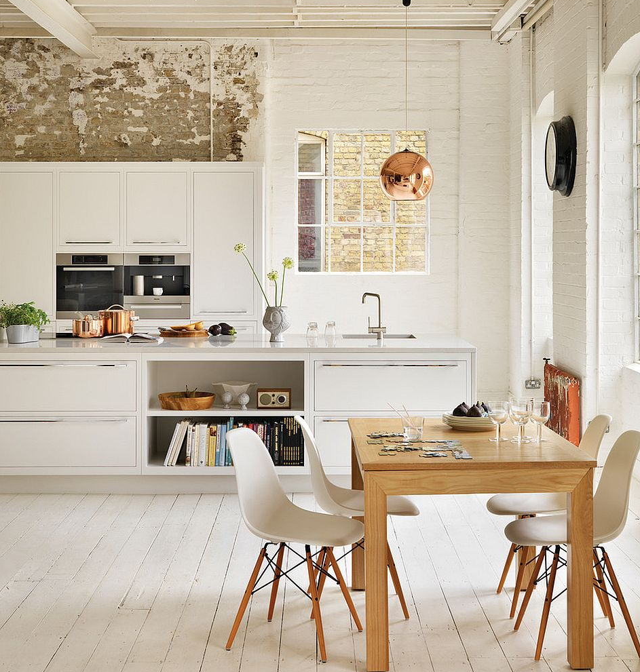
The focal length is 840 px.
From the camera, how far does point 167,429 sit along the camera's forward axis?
5.80 m

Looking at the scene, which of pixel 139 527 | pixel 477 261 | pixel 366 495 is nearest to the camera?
pixel 366 495

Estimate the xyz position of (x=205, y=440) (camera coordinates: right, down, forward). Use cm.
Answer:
(-73, 67, 536)

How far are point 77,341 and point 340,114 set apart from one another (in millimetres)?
4124

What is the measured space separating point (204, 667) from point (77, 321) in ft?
10.9

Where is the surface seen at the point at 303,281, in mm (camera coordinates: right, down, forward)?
(-170, -574, 8733)

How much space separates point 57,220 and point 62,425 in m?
3.11

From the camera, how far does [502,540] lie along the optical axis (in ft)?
14.9

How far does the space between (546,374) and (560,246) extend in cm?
107

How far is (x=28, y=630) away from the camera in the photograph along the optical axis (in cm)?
338

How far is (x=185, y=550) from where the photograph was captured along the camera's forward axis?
4.37m

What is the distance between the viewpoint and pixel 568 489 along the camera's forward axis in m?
2.98

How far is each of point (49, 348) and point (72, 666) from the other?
2680 millimetres

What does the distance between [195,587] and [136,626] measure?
47cm

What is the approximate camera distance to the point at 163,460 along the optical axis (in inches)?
217

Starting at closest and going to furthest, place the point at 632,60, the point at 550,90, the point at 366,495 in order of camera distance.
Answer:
1. the point at 366,495
2. the point at 632,60
3. the point at 550,90

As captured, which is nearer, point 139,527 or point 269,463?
point 269,463

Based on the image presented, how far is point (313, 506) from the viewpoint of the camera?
17.1ft

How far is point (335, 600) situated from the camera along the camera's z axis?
3.68 metres

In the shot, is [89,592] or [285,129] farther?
[285,129]

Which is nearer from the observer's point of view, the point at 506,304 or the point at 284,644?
the point at 284,644

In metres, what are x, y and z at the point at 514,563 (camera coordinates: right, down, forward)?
(0.94, 1.10, 4.05)

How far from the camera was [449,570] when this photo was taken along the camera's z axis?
13.4 feet
